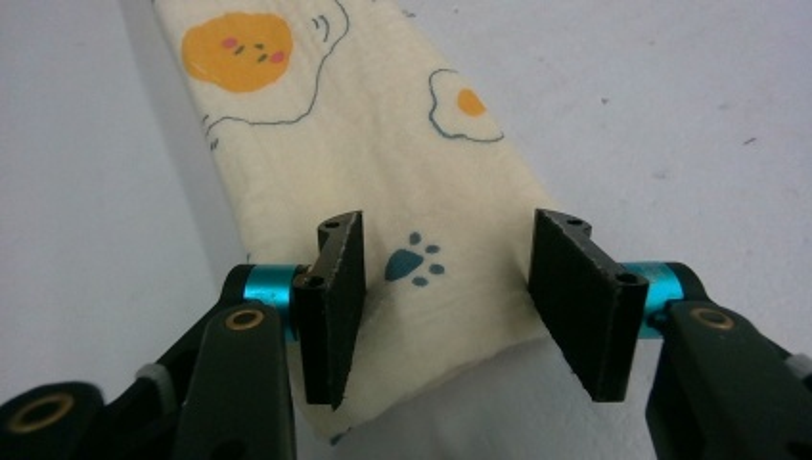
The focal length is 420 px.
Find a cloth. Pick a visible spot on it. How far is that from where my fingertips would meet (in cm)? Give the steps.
Where the fingertips would meet: pixel (438, 254), depth ≈ 11.2 cm
Cloth: pixel (351, 127), depth ≈ 12.8 cm
Ahead = object depth - fingertip depth = 12.8 - 11.2 = 1.6 cm
Right of the fingertips ≈ -2.5 cm
Down from the fingertips ≈ -3.8 cm
Straight-line distance = √(ahead² + right² + down²) = √(1.6² + (-2.5)² + (-3.8)²) = 4.8 cm
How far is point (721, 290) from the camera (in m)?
0.11
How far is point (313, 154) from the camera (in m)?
0.12
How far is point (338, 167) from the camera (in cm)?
12.0
